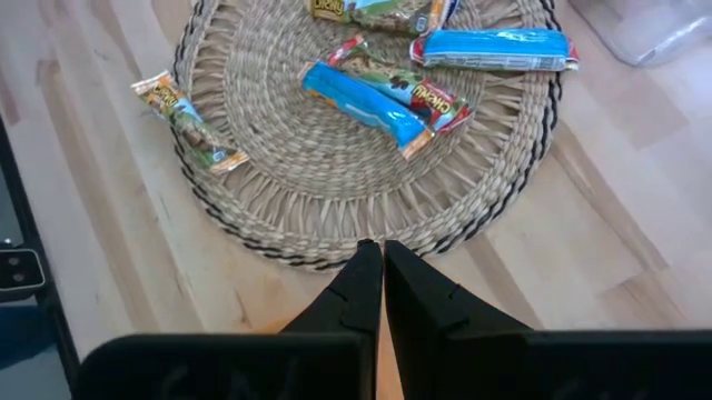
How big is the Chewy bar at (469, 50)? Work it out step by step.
Real size ≈ 12.7 cm
Endpoints: (411, 50), (574, 50)
Apparent size = 574 - 411 = 163 px
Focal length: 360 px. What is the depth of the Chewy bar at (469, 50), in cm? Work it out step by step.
Distance = focal length × real size / apparent size = 360 × 12.7 / 163 = 28.0 cm
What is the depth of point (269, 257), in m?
0.328
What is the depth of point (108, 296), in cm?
36.4
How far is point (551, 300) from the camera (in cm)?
27.5
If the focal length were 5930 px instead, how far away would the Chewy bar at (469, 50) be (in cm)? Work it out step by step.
Distance = focal length × real size / apparent size = 5930 × 12.7 / 163 = 462.0 cm
